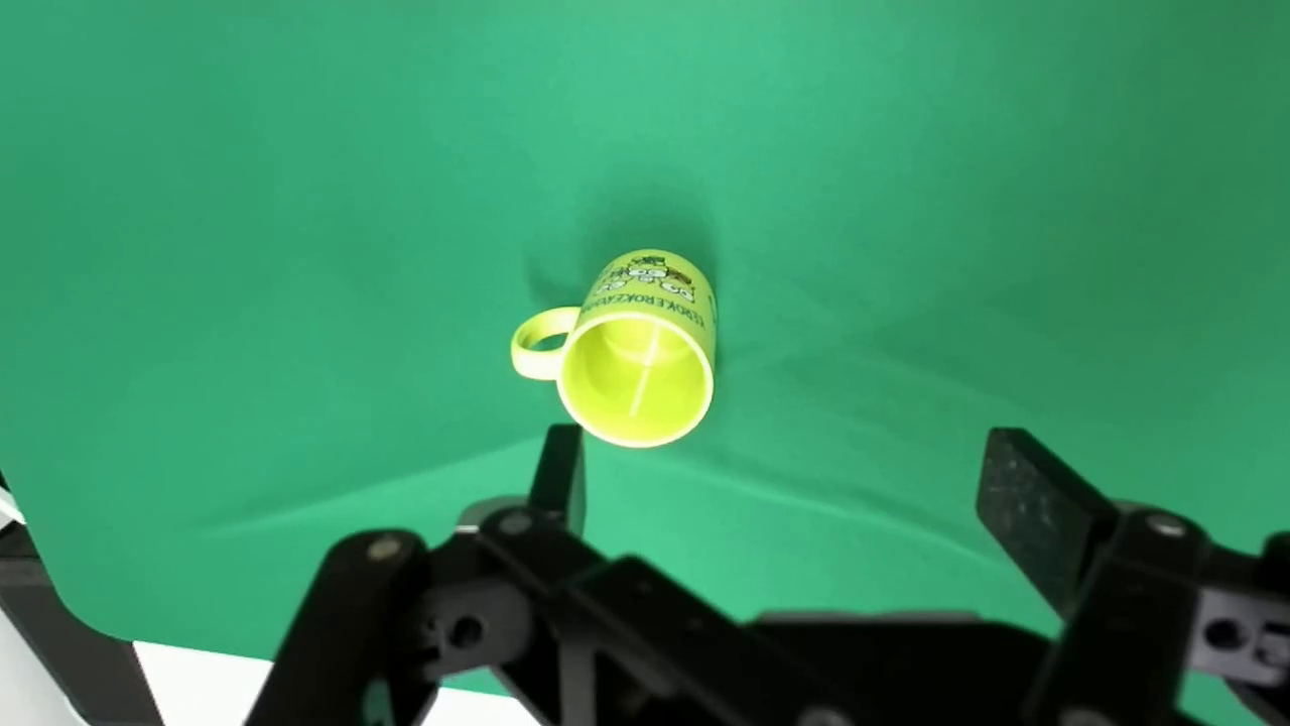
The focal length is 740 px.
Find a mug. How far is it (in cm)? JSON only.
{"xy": [629, 369], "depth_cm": 46.6}
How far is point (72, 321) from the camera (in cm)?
53.9
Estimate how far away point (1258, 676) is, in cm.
11.3
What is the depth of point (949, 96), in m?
0.40
